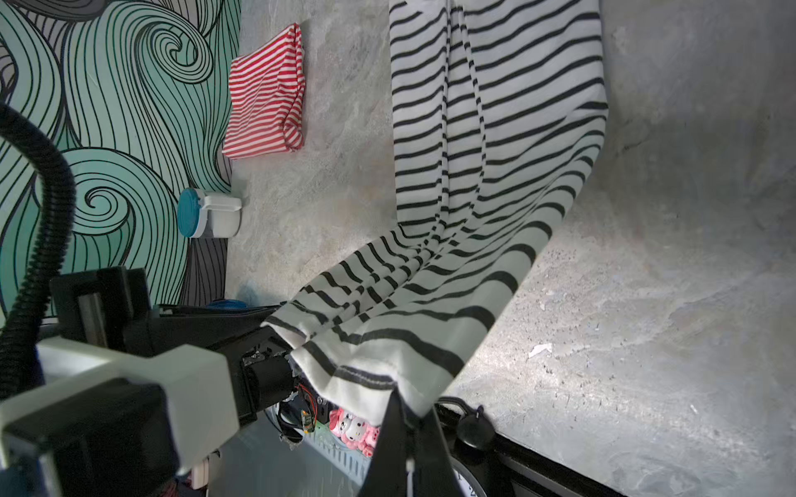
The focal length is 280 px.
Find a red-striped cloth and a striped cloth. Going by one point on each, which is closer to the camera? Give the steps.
Red-striped cloth: pixel (266, 73), depth ≈ 46.1 cm
Striped cloth: pixel (501, 107), depth ≈ 25.5 cm
Compare the depths: 25.5 < 46.1
Closer to the camera: striped cloth
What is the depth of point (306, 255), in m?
0.435
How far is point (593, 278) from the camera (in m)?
0.223
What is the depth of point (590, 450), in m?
0.223
